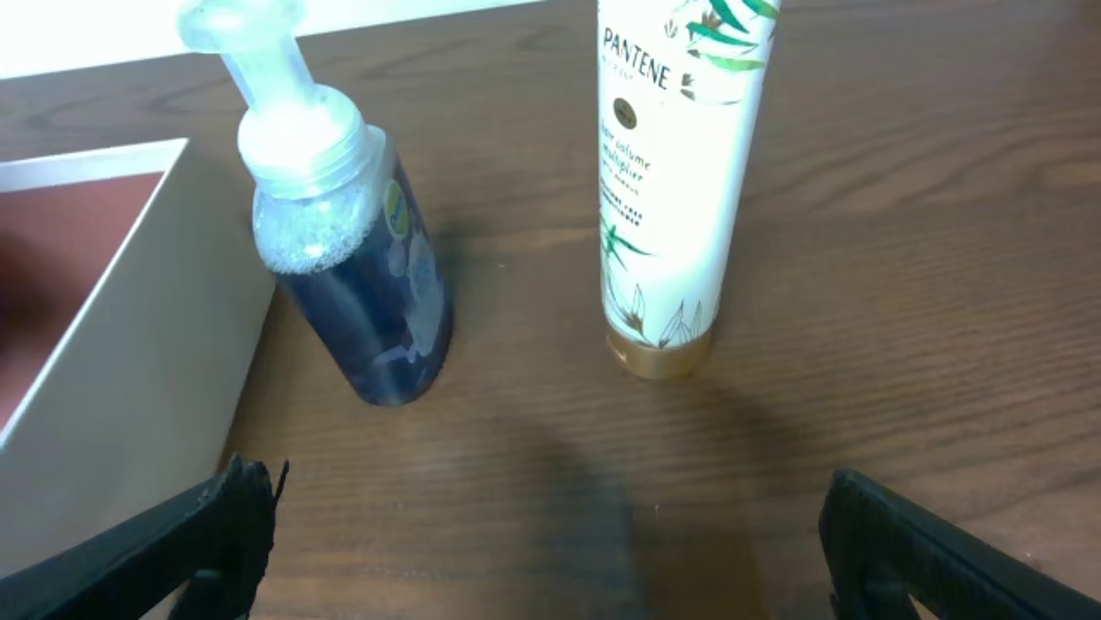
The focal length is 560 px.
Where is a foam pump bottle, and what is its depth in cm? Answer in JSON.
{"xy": [338, 224], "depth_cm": 18.9}
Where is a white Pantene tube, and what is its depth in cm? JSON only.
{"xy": [682, 54], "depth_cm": 13.9}
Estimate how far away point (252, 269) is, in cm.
29.4
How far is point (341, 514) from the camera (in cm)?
22.6
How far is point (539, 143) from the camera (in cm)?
38.0
